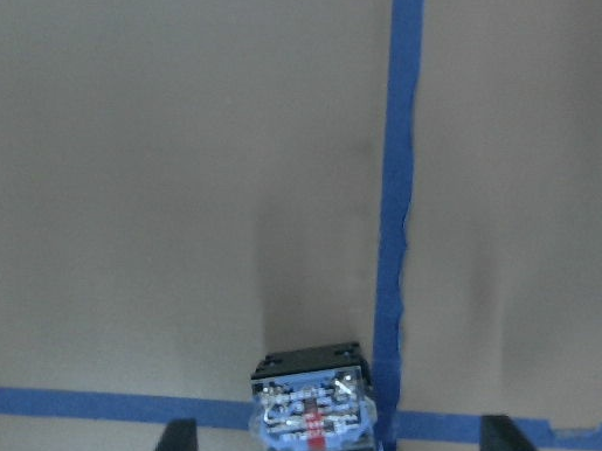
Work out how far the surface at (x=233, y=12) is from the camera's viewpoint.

7.0 inches

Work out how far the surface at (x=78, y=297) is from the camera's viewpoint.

7.4 inches

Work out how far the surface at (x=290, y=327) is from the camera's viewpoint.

7.2 inches

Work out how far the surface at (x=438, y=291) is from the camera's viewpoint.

7.0 inches

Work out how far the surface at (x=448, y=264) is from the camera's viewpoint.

7.0 inches

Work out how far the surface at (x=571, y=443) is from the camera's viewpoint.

7.0 inches

